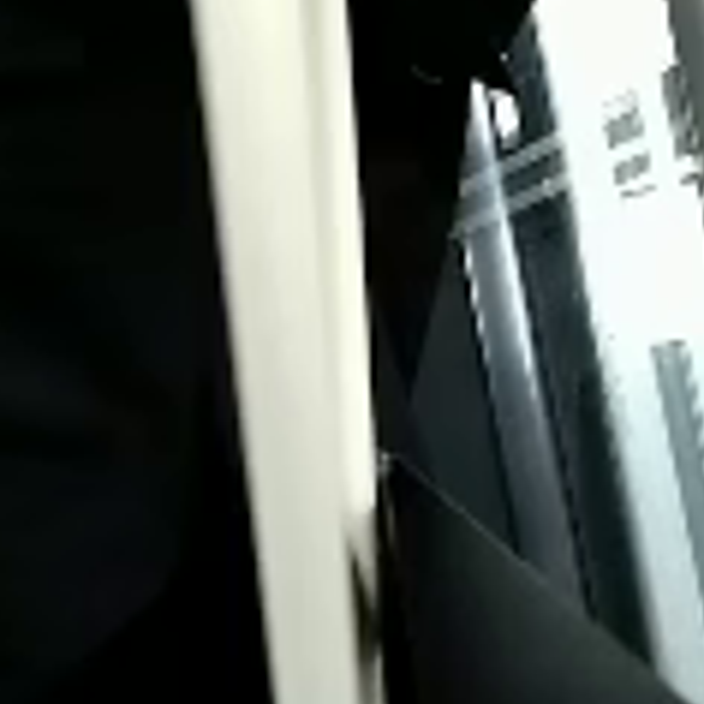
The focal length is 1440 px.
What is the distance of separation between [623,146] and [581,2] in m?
0.035

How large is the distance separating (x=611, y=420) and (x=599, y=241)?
4.0 centimetres

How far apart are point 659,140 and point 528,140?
0.106 ft

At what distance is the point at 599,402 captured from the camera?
32.1 centimetres

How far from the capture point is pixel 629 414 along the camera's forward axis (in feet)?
1.055

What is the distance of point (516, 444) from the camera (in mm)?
318

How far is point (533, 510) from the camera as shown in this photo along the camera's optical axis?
0.318 metres

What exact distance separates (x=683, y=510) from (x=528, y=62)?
0.349ft

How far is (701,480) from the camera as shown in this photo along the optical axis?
32.4 centimetres

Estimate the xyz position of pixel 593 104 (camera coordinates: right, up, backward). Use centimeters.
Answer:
(5.5, 5.7, -32.7)

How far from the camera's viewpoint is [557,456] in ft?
1.051

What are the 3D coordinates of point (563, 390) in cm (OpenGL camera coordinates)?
(4.7, -0.9, -32.0)

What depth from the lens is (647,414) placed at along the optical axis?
12.70 inches

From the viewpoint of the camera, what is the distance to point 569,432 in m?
0.320

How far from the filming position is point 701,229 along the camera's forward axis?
0.331 m

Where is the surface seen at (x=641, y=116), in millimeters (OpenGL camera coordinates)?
(67, 54, -330)
